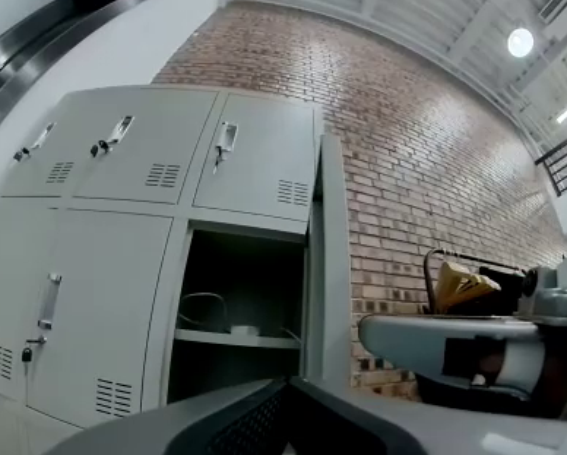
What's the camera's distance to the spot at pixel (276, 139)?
Approximately 0.578 m.
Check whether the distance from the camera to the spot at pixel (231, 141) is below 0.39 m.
no
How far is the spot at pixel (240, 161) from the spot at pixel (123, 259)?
About 0.328 m, straight-line.
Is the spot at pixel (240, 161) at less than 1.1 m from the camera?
yes
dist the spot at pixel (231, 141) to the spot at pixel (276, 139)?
The distance is about 0.116 m.
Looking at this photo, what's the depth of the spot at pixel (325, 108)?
The depth is 1.436 m.
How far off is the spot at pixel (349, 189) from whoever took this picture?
It's 1.130 m away.
